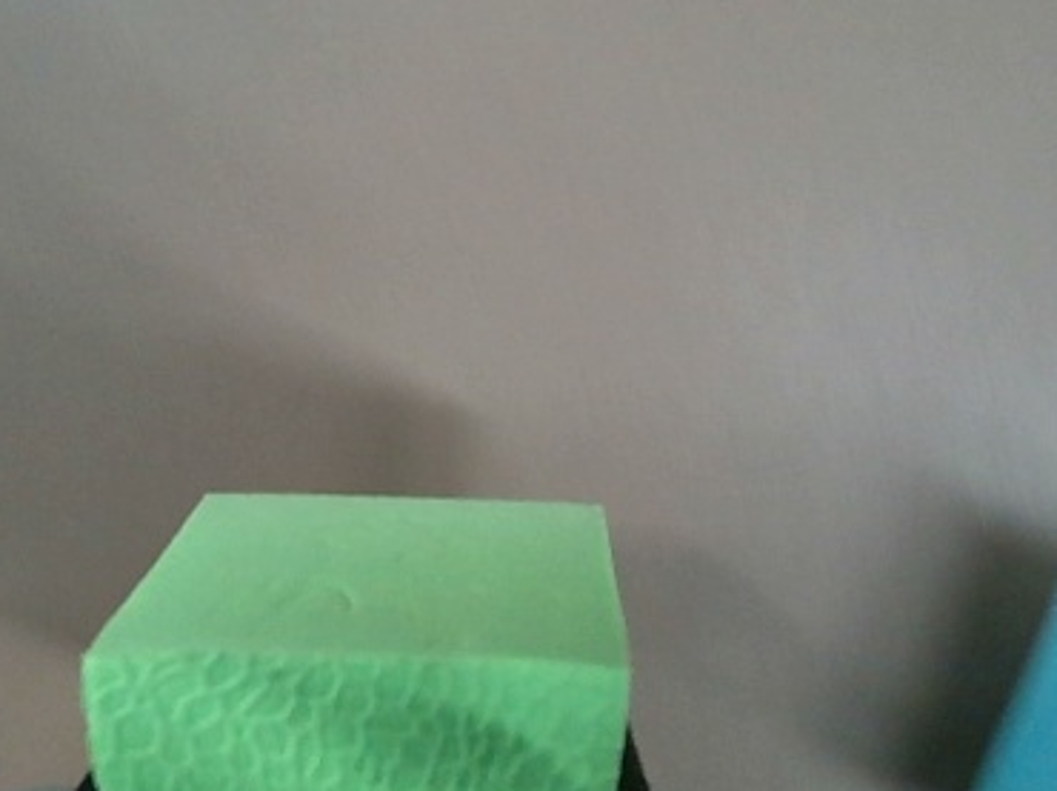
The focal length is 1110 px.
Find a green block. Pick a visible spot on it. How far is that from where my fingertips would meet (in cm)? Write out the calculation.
Where the fingertips would meet: pixel (385, 773), depth ~ 16.4 cm
Green block: pixel (361, 701), depth ~ 11.1 cm
Ahead = object depth - fingertip depth = 11.1 - 16.4 = -5.3 cm
Right of the fingertips ~ 0.1 cm
Down from the fingertips ~ -2.7 cm
Distance = sqrt(ahead**2 + right**2 + down**2) = sqrt((-5.3)**2 + 0.1**2 + (-2.7)**2) = 5.9 cm
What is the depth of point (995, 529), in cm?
21.3
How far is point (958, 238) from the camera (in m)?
0.206
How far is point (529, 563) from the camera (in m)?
0.135
